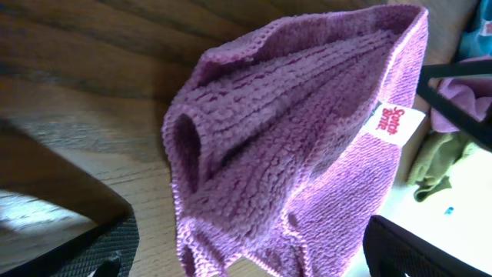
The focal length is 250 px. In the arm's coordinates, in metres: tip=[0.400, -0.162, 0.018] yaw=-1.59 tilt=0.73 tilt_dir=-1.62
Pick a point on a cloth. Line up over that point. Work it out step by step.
Cloth: at (469, 91)
Where the gripper would land: (199, 187)
Error right in the image ≈ 0.364 m
Error up in the image ≈ -0.014 m (as if seen from straight overhead; perspective puts the point's pixel above the landing spot)
Image right, in the arm's axes = (cos(yaw), sin(yaw)) = (cos(-1.59), sin(-1.59)) = (-0.019, -1.000)
Image up, in the arm's axes = (-sin(yaw), cos(yaw)) = (1.000, -0.019)
Move = error right × image right + error up × image up = 0.364 × (-0.019, -1.000) + (-0.014) × (1.000, -0.019) = (-0.021, -0.364) m
Target = tip + move = (0.400, -0.162) + (-0.021, -0.364) = (0.379, -0.526) m
Length of the move = √((-0.021)² + (-0.364)²) = 0.365 m
Lined up to begin with (within 0.02 m)? 0.365 ≥ 0.02, so no
